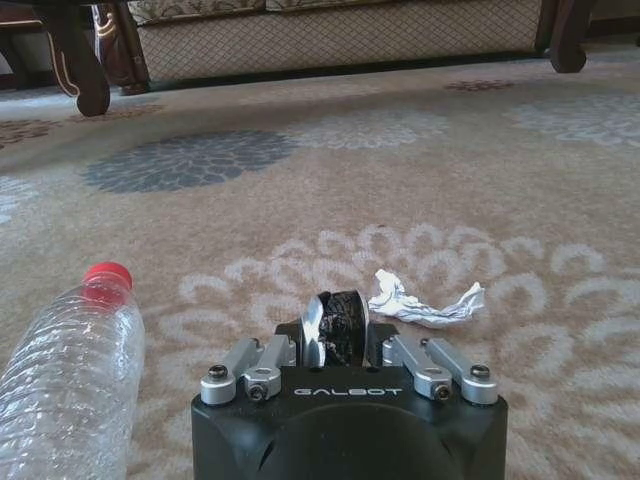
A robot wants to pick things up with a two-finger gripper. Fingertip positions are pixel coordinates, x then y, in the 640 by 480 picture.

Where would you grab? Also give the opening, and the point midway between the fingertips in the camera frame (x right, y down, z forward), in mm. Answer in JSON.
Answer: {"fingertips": [[369, 283], [476, 339]], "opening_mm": 90, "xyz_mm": [70, 46, 271]}

